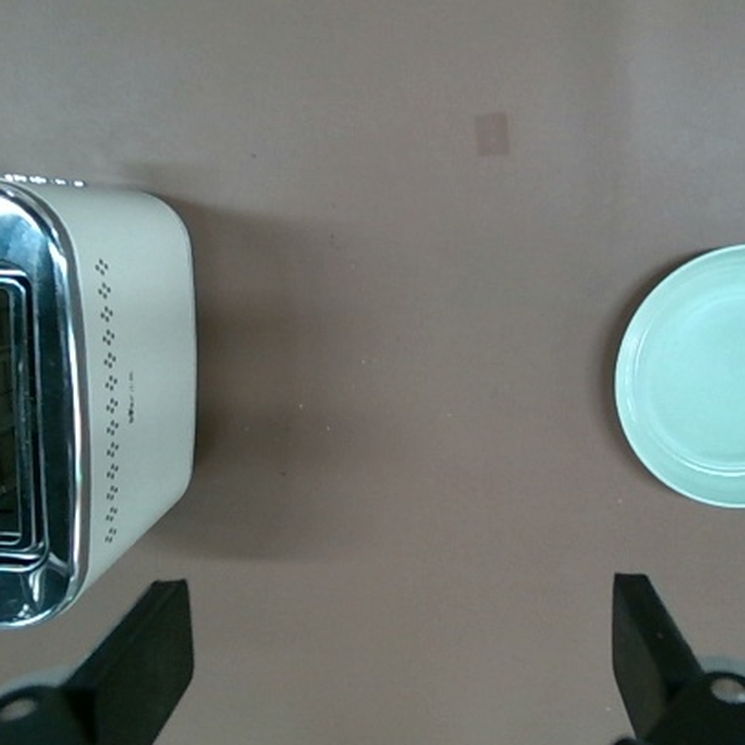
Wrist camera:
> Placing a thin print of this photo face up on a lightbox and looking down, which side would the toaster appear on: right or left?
left
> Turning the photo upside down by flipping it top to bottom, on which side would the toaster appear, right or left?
left
